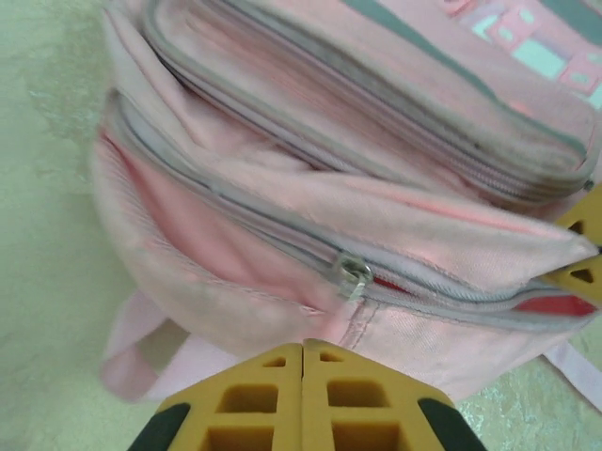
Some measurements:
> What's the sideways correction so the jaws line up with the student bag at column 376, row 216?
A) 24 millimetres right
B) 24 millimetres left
A
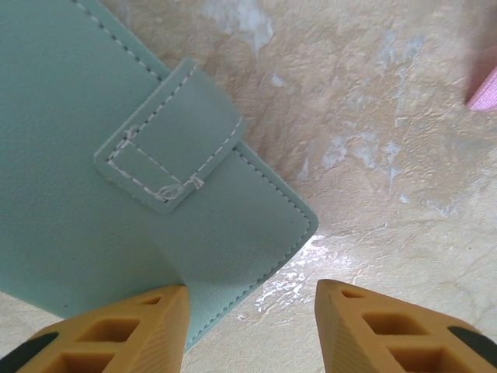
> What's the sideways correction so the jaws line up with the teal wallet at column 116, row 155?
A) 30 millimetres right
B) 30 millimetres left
B
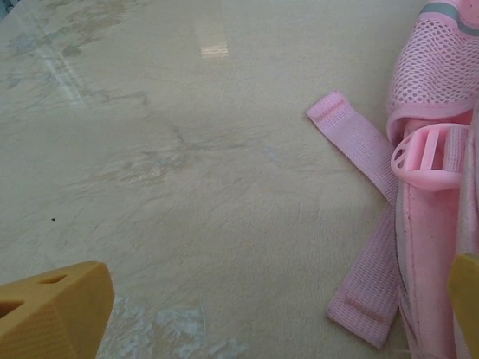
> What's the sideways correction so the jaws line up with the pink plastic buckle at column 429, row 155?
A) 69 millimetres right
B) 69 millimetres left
A
